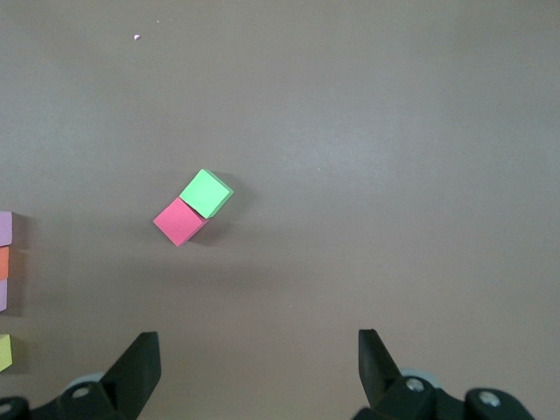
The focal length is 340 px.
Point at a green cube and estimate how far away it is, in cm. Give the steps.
Location: (206, 192)
Opposite edges: (194, 208), (219, 178)
Size in pixels = √((219 − 194)² + (208 − 178)²) = 39 px
True size ≈ 6.4 cm
Distance from the camera = focal length × true size / size in pixels = 340 × 6.4 / 39 = 55.8 cm
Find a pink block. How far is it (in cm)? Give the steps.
Location: (179, 222)
Opposite edges: (166, 207), (193, 235)
Size in pixels = √((193 − 166)² + (235 − 207)²) = 39 px
True size ≈ 6.3 cm
Distance from the camera = focal length × true size / size in pixels = 340 × 6.3 / 39 = 54.9 cm
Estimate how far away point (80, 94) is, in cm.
59.7
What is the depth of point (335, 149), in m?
0.60
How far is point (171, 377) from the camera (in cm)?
64.5
